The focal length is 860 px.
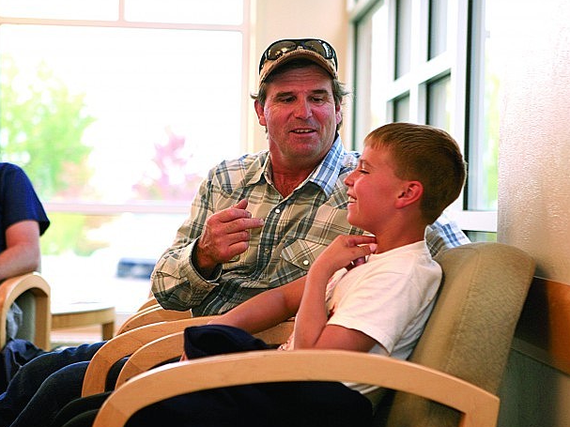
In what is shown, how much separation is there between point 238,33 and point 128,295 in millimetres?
2082

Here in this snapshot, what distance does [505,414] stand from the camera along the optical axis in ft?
6.51

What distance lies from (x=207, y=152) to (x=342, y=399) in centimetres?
493

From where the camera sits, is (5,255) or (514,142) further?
(5,255)

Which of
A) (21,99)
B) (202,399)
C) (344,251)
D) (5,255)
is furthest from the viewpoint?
(21,99)

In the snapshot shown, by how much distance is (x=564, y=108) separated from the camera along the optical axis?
1591 mm

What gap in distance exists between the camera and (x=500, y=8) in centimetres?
207

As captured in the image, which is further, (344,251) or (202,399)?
(344,251)

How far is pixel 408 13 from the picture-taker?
4.23m

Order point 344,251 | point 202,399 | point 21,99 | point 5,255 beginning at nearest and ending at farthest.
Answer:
point 202,399, point 344,251, point 5,255, point 21,99

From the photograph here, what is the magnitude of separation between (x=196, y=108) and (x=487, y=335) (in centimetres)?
499

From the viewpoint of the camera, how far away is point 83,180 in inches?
243

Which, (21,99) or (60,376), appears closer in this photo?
(60,376)

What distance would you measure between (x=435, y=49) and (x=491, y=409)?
247cm

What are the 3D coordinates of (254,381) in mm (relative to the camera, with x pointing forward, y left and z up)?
(1335, 48, -261)

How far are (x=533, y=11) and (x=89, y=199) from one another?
4809 mm

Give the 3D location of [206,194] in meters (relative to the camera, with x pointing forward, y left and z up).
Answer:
(2.49, 0.23, 0.05)

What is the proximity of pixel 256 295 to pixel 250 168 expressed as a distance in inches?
16.5

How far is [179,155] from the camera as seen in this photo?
6.29m

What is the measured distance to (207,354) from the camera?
4.99 ft

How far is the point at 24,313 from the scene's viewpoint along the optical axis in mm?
3391

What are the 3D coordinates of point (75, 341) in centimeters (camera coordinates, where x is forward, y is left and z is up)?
(591, 145, -88)

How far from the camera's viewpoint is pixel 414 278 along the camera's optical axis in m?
1.63
